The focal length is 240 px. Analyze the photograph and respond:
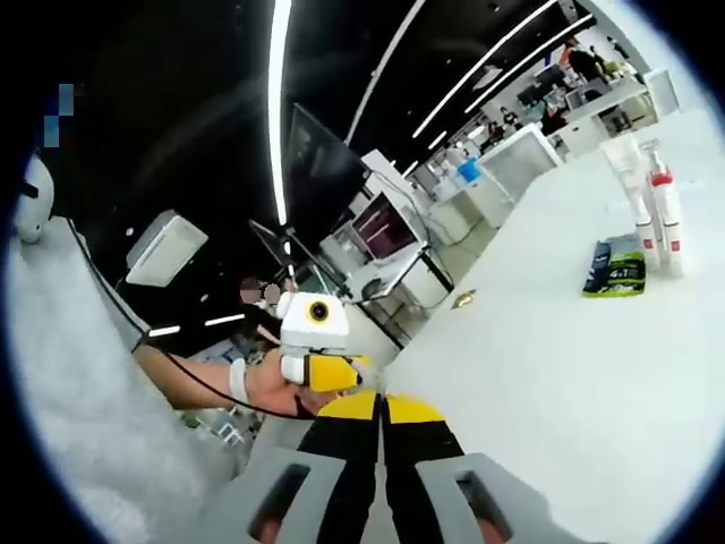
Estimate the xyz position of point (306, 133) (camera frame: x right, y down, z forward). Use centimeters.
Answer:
(-23.5, -49.5, 65.1)

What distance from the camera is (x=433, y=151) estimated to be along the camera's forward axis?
4.96 meters

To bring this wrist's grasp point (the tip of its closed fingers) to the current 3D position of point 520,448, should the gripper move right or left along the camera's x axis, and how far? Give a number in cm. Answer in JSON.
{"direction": "right", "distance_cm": 14.5}

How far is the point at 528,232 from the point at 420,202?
3587mm

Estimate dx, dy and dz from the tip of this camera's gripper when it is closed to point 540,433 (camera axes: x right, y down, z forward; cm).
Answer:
(16.6, 10.8, 4.9)

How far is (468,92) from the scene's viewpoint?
3.99 m

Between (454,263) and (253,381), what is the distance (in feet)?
10.23

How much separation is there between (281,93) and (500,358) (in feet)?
7.49

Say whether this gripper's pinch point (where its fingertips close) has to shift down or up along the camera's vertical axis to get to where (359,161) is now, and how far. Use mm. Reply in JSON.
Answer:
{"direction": "up", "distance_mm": 401}

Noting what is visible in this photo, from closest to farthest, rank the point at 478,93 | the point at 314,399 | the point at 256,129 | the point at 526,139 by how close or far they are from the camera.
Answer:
the point at 314,399 → the point at 526,139 → the point at 256,129 → the point at 478,93

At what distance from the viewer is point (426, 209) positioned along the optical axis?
389.6 centimetres

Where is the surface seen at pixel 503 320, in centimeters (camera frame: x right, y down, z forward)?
(23.3, 6.8, 40.0)

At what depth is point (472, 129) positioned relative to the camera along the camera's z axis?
4.43 meters

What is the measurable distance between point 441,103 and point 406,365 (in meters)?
5.49

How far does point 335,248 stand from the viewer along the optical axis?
5.96m

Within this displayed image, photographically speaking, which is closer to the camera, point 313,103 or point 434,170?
point 313,103

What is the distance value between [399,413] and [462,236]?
154.82 inches

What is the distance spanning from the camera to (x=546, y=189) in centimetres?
69.7

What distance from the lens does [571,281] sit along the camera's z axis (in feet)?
1.02

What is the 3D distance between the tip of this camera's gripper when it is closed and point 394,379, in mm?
424

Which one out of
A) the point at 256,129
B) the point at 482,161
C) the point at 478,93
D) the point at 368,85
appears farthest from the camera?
the point at 478,93

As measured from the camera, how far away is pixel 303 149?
74.7cm

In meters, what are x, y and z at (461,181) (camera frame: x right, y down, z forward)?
(1.136, -1.381, 2.911)

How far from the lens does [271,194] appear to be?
3296 mm

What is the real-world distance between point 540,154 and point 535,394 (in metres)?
1.19

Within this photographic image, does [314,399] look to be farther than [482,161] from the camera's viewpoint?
No

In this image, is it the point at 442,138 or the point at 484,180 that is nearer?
the point at 484,180
